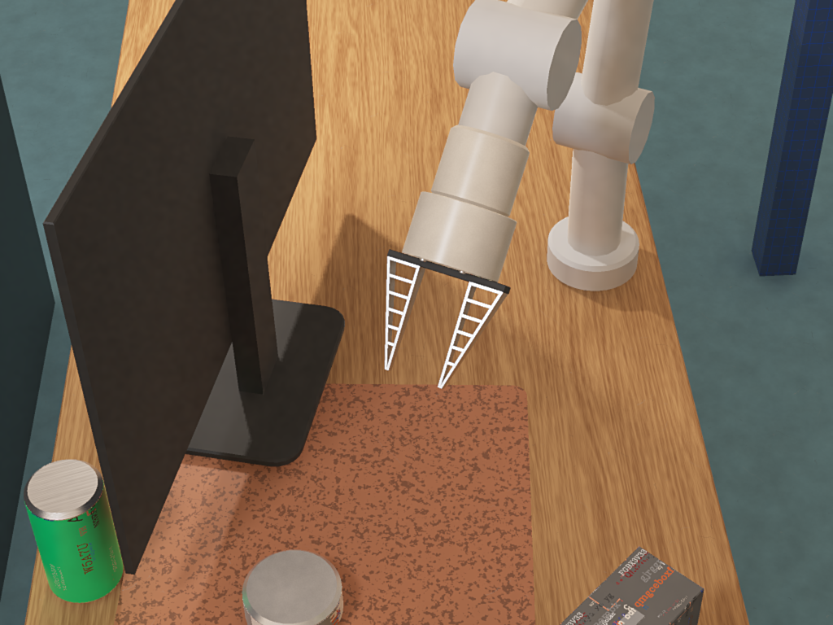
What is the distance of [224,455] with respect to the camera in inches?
57.12

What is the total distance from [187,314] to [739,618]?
0.541 meters

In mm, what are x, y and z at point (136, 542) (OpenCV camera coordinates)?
(-231, 189, 1262)

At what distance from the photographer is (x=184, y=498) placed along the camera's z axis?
142.4cm

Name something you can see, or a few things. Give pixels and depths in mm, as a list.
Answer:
- monitor (193, 257): 1316 mm

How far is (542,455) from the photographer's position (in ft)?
4.778

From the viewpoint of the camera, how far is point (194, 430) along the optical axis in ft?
4.535

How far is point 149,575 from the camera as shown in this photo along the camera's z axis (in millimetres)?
1359

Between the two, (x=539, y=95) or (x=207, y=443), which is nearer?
(x=539, y=95)

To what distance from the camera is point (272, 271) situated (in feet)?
5.430

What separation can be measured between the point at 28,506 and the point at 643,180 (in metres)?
2.138

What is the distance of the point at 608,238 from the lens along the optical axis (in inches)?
62.94

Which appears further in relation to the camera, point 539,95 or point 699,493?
point 699,493

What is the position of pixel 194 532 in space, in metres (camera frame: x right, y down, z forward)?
(-0.202, 0.200, 1.394)

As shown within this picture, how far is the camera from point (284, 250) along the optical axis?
1680 mm

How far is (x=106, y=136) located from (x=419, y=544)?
1.633 feet

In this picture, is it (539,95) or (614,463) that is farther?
(614,463)

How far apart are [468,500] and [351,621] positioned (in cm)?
16.8
